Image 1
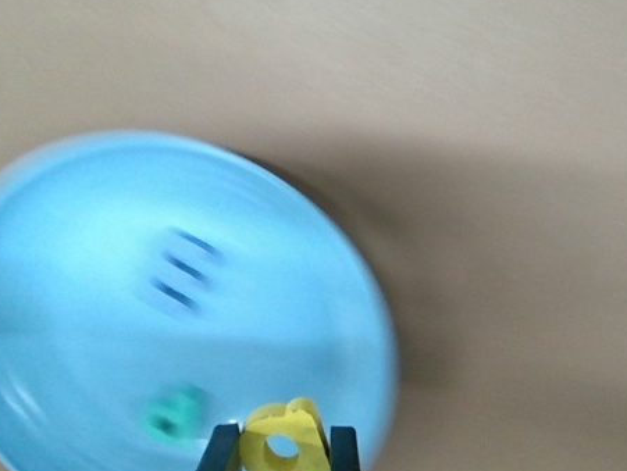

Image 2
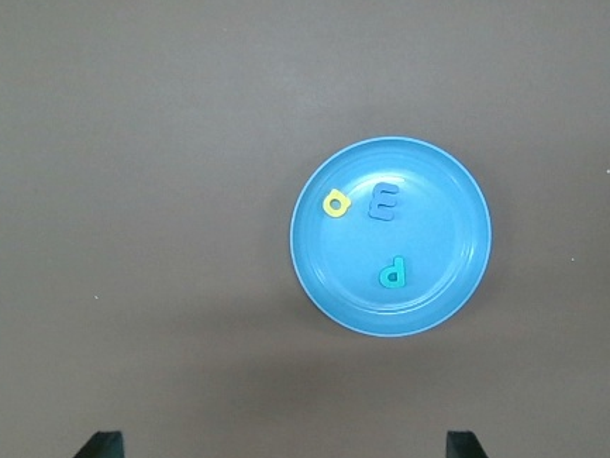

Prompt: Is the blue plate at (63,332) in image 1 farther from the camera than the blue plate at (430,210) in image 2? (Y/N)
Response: N

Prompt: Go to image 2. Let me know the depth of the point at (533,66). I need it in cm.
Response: 53.8

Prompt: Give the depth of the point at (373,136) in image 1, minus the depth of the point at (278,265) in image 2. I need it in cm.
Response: -33.7

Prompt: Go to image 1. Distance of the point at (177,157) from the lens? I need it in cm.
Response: 21.3

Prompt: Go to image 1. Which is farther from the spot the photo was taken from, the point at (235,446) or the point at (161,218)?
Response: point at (161,218)

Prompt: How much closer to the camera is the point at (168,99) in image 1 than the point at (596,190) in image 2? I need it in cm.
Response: 32.3

